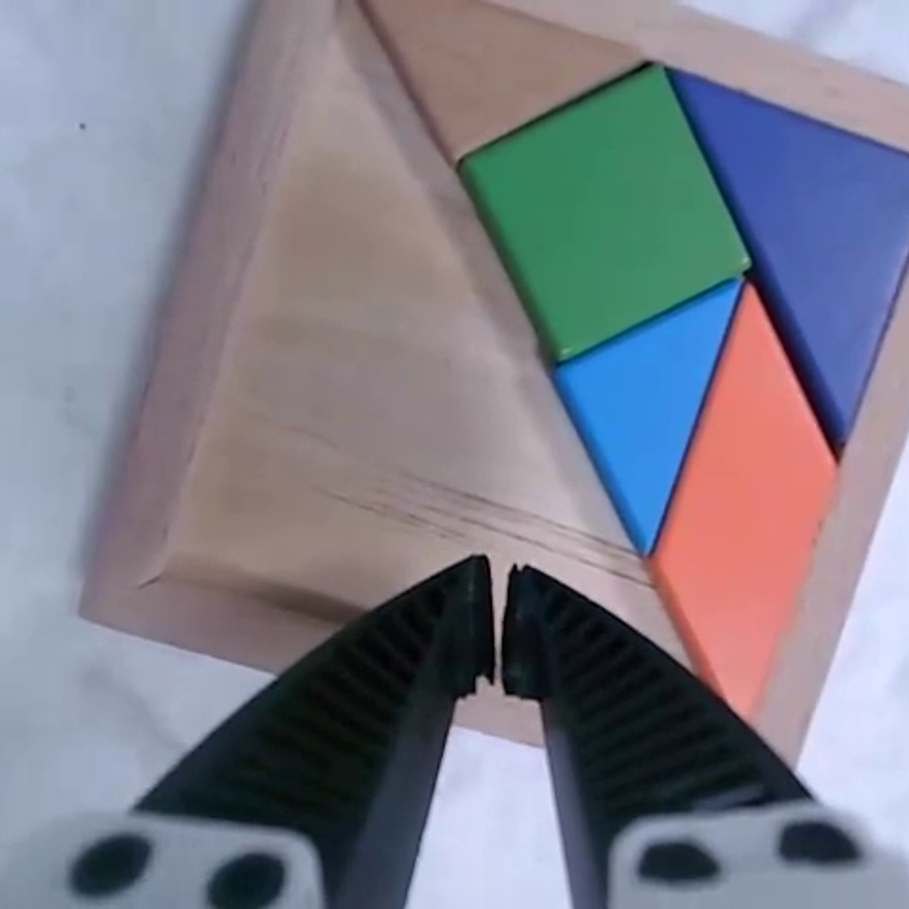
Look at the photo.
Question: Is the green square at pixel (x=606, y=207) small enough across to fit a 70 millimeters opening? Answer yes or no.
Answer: Yes.

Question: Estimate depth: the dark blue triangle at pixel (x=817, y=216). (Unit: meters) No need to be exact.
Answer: Around 0.14 meters.

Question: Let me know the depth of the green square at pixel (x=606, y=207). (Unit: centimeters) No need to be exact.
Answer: Around 13 centimeters.

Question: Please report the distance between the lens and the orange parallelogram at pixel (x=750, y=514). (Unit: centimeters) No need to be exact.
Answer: Around 14 centimeters.

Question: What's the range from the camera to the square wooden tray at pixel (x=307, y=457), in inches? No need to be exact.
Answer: Around 6 inches.

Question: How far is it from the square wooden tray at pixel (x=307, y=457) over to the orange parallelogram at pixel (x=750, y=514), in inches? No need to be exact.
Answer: Around 3 inches.

